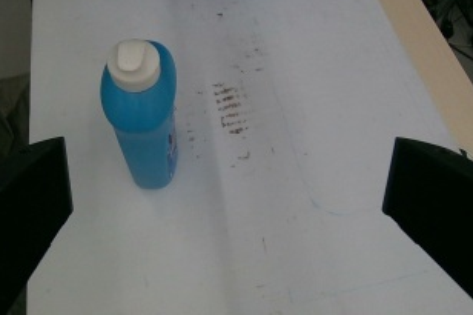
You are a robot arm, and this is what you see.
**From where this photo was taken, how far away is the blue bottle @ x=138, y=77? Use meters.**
0.205 m

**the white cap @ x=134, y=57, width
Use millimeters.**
31 mm

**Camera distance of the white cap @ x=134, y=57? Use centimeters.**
19.9 cm

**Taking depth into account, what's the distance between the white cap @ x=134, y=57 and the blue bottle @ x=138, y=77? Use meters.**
0.013 m

